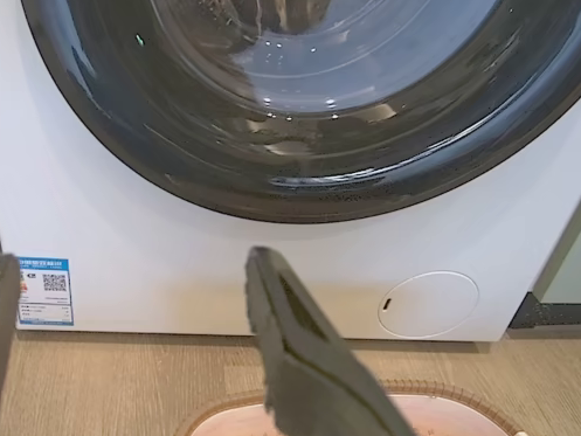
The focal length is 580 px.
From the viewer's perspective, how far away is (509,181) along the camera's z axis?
631 mm

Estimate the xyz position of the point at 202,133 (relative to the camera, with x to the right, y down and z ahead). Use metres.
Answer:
(-0.079, -0.077, 0.518)

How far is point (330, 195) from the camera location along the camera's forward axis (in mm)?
560

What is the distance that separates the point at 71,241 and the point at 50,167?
0.097 metres

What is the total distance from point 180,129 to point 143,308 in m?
0.258

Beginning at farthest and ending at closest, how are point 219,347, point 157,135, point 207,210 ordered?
point 219,347 → point 207,210 → point 157,135

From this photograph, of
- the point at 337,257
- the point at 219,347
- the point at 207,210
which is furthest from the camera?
the point at 219,347

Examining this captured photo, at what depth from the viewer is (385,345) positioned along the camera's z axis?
786 millimetres

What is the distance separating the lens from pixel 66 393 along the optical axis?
0.636 m

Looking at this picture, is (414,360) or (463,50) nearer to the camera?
(463,50)

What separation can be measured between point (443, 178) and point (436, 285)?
0.620 ft

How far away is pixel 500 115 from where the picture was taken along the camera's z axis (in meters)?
0.537

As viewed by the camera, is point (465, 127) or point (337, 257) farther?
point (337, 257)

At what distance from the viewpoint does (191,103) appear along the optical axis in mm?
510

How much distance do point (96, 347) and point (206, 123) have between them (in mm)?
350

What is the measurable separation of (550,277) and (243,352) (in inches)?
14.48

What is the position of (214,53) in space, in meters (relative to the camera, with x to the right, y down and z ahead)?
(-0.067, -0.148, 0.508)

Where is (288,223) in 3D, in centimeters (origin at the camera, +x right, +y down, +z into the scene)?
(-0.4, 0.6, 58.1)

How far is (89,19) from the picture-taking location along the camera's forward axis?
438mm

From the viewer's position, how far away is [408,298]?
2.353 ft

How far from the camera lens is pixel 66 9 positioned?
1.384ft

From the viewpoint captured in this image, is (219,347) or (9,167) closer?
(9,167)
